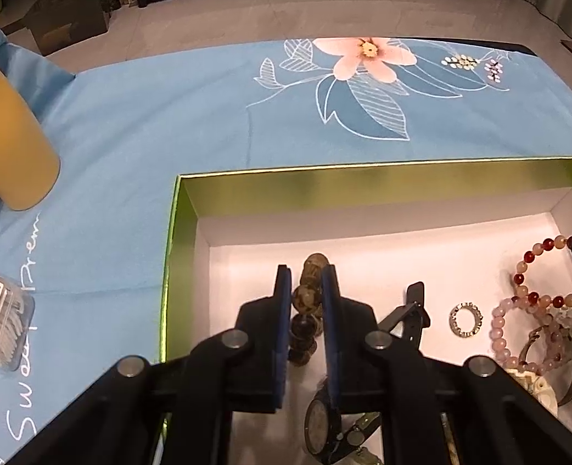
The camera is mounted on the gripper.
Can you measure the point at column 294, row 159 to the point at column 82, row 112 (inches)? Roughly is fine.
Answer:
~9 inches
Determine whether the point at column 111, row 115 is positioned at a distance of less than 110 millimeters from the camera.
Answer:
No
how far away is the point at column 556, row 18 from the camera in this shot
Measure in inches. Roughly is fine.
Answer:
Around 55 inches.
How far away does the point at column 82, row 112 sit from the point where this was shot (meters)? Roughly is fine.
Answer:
Somewhere near 0.27 meters.
